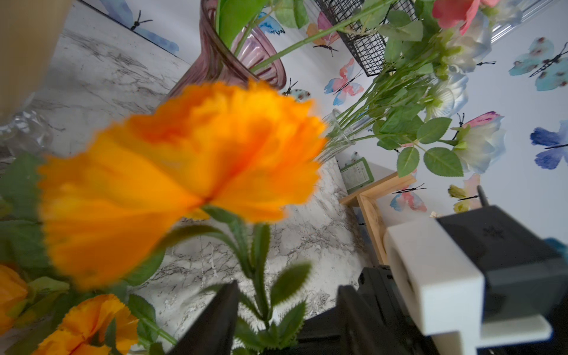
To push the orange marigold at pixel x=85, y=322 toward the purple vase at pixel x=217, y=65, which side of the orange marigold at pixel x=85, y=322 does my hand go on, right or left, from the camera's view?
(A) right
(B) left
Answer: B
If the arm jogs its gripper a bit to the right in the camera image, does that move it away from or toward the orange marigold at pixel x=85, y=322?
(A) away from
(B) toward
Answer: A
